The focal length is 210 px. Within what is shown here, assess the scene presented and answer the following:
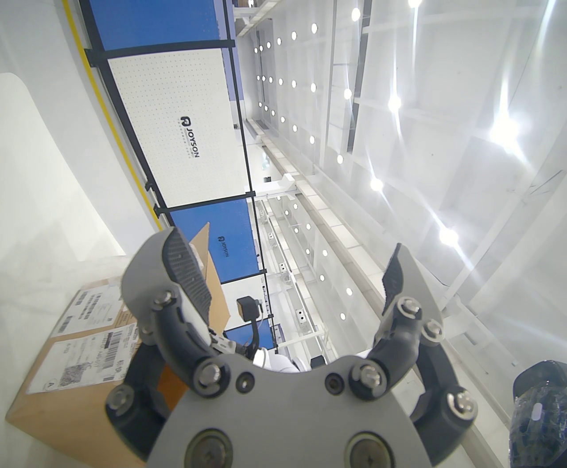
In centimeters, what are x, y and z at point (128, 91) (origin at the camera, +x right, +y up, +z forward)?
(-141.1, 124.9, 174.4)

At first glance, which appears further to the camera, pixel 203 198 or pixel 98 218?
pixel 203 198

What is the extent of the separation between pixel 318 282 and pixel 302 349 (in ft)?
8.132

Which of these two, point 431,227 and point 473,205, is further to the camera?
point 431,227

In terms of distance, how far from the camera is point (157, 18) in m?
1.515

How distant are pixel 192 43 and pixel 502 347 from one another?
19.252 ft

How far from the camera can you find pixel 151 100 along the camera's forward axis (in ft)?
6.039

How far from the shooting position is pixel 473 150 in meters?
3.467

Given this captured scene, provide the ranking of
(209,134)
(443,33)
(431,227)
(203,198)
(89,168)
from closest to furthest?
(89,168) < (209,134) < (203,198) < (443,33) < (431,227)

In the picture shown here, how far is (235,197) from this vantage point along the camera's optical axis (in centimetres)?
268.9

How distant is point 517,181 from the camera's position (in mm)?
2948

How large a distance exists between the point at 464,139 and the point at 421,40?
2141 mm

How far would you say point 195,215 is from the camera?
267.0cm

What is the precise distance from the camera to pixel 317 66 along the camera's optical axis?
6.838 m

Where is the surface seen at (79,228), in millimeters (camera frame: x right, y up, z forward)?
(-411, 11, 393)

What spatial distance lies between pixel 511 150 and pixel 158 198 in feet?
16.342

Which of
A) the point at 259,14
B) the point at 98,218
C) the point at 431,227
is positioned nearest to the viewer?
the point at 98,218

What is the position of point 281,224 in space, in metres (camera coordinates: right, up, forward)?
(-0.293, 0.429, 9.252)

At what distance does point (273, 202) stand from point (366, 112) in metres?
5.140

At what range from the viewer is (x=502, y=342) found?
3.264m

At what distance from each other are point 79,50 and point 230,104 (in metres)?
1.195

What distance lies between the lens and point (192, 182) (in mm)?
2410
